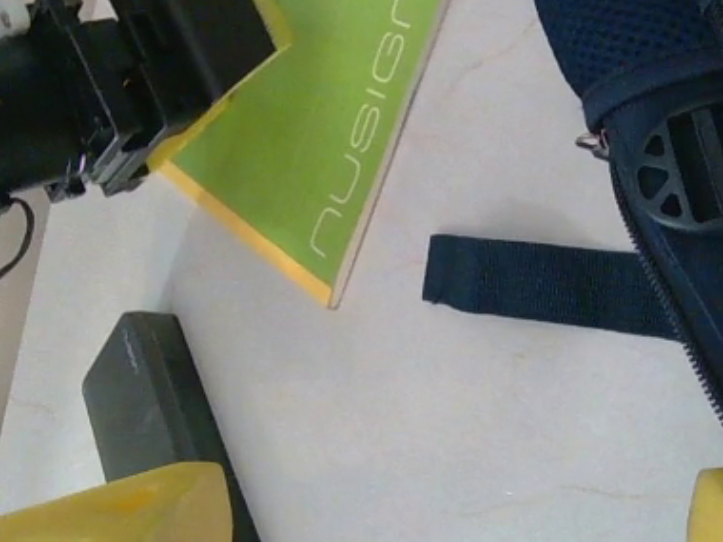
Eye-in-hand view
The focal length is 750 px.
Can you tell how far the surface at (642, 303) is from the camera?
roughly 8.4 in
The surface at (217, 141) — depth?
roughly 15.8 in
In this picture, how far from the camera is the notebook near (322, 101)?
roughly 13.3 in
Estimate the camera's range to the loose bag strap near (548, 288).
roughly 9.2 in
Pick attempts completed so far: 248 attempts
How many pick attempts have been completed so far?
248 attempts
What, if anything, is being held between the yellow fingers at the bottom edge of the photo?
Nothing
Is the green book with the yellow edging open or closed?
Closed
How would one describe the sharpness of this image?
Slightly soft and grainy
